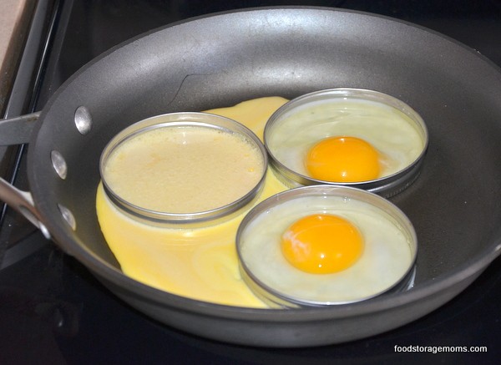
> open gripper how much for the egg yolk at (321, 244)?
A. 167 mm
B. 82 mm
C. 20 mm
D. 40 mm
D
